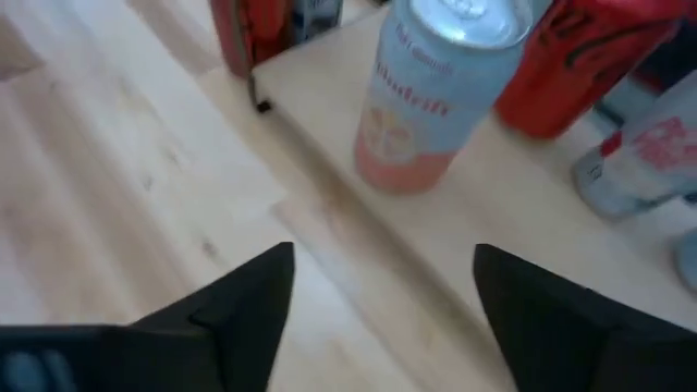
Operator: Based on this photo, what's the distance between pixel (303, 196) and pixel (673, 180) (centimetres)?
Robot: 23.9cm
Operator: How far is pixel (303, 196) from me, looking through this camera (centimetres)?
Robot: 28.1cm
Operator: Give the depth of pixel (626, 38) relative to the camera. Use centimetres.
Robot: 18.8cm
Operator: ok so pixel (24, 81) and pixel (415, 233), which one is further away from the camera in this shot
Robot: pixel (24, 81)
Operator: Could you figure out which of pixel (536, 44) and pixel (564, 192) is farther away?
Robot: pixel (564, 192)
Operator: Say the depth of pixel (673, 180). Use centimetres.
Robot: 20.5cm
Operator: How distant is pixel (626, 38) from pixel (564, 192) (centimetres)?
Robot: 10.9cm
